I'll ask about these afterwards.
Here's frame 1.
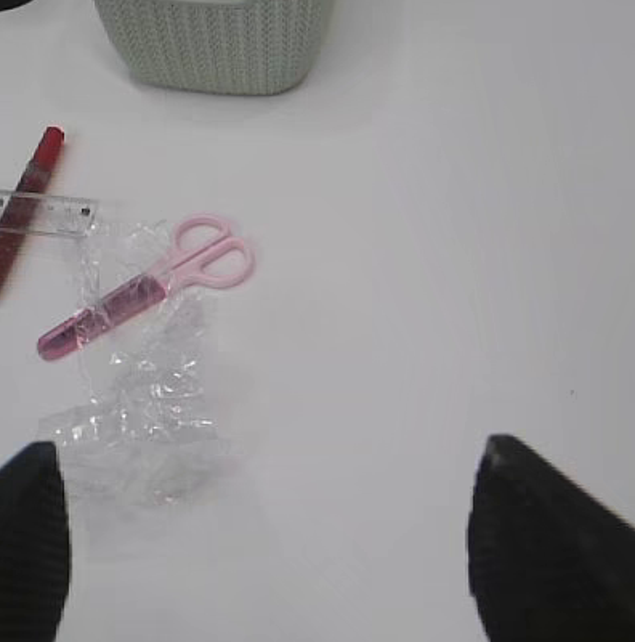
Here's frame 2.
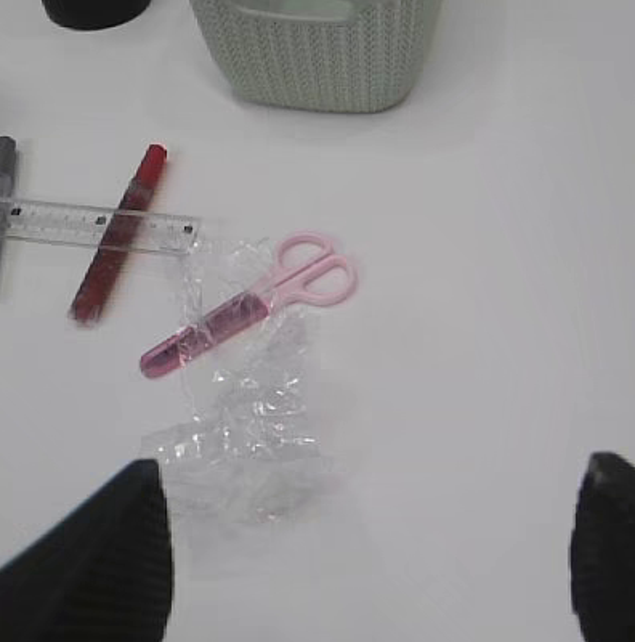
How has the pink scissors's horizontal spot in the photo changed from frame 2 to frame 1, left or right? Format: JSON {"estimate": "left"}
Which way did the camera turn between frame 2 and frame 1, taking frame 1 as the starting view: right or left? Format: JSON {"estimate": "left"}
